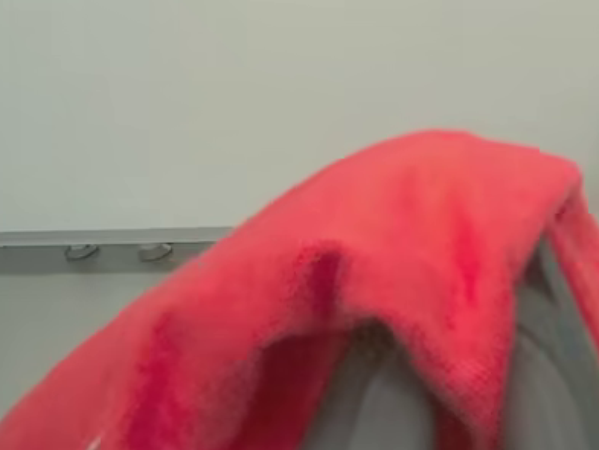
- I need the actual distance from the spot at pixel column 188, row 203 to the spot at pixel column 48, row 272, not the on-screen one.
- 23.4 centimeters
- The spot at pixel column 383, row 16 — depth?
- 68.7 centimeters
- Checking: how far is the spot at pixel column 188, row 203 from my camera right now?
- 86.3 centimeters
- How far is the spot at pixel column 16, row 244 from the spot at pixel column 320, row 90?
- 42.0 centimeters
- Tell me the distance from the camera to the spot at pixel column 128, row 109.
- 79.9 centimeters
